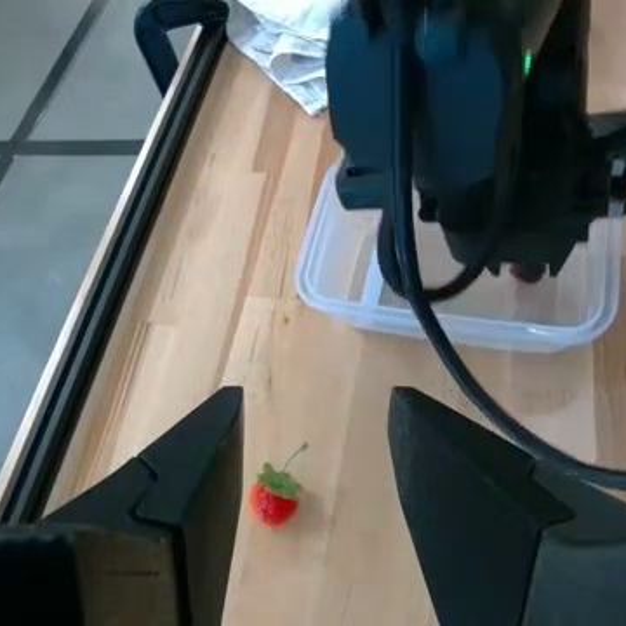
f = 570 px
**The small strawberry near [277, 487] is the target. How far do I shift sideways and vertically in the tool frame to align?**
Move the gripper 0.4 inches left and 5.7 inches down.

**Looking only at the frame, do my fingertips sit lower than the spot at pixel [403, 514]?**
No.

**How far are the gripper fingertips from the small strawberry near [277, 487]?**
Around 8.9 inches to the small strawberry near [277, 487].

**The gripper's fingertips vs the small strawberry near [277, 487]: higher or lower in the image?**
The gripper's fingertips are higher in the image.

